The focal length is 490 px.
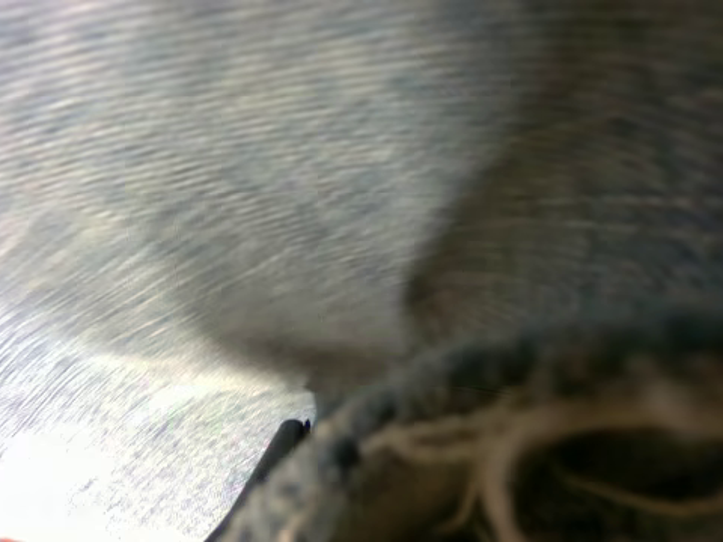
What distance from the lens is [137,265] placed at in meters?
0.084

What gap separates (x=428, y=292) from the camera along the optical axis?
3.70 inches

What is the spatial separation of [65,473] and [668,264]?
0.139m

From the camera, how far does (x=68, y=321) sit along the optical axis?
90mm

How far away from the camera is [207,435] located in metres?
0.109

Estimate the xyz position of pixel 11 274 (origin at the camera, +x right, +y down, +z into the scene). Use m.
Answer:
(-0.065, 0.001, 0.084)

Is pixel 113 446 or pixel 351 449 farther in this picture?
pixel 113 446

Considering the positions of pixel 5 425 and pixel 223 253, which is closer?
pixel 223 253

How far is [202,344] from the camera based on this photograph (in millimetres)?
95

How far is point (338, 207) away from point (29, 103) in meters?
0.050

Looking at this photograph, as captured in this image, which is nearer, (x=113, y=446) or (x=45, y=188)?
(x=45, y=188)

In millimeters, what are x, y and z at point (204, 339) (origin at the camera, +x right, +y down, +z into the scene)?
(-31, 14, 94)

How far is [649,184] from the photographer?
0.083 m

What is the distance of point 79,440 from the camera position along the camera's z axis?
0.109 meters

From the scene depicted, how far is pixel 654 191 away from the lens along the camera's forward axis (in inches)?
3.28

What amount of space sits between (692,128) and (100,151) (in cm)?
9.1

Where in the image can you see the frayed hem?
[515,422]

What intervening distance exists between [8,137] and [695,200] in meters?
0.109
